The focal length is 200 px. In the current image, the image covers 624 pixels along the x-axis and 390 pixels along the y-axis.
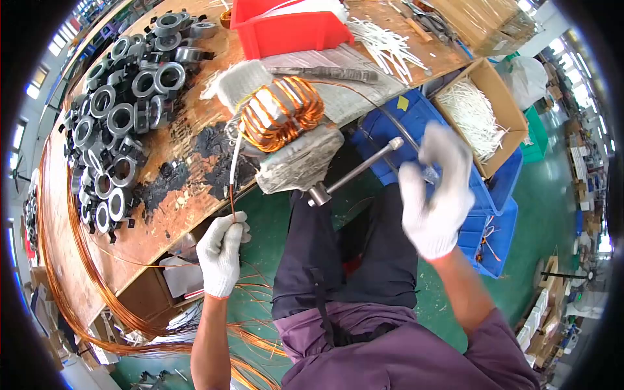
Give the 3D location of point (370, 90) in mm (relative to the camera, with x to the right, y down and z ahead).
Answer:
(112, -224, 355)

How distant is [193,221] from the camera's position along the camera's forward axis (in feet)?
1.026

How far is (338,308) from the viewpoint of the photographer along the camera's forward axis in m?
0.435

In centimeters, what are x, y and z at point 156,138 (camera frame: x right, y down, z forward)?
(-34.5, -13.4, 31.5)

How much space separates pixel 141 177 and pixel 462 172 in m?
0.534

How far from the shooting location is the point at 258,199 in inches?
47.46

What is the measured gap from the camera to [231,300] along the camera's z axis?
39.64 inches

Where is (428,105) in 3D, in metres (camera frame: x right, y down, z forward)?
(0.327, -0.274, 0.467)

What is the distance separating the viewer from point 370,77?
33.6 cm

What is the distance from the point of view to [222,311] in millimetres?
286

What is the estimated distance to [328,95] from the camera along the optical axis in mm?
348

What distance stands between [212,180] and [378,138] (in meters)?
0.747

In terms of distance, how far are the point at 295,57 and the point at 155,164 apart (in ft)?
1.223

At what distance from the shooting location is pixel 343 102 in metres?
0.347

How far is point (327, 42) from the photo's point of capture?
13.00 inches

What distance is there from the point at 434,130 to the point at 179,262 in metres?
1.012

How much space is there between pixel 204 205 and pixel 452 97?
820 millimetres

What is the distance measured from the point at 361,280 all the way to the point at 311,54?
0.558m
